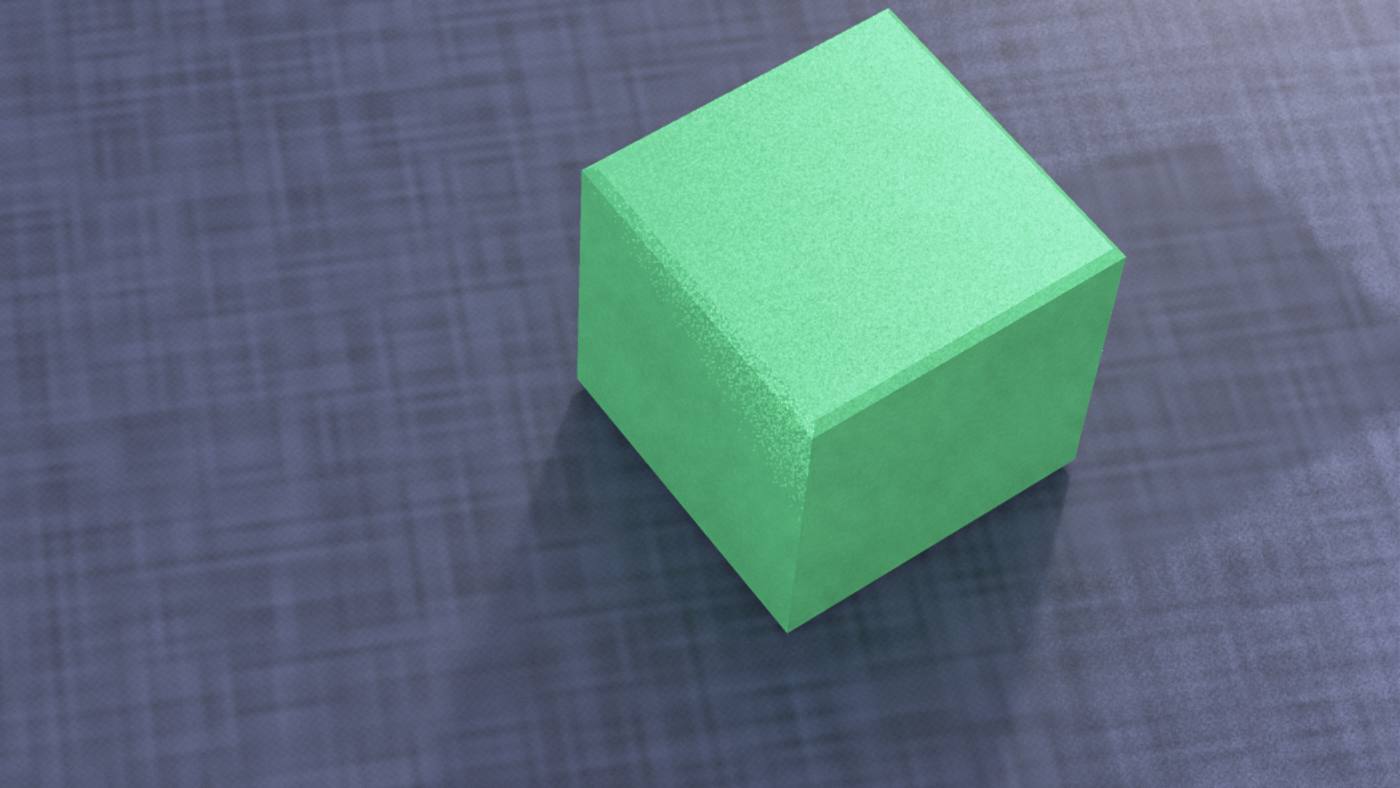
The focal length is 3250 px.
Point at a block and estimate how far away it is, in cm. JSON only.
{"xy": [840, 314], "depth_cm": 37.5}
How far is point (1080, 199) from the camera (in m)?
0.444
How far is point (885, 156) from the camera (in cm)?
38.8
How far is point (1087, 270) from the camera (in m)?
0.380
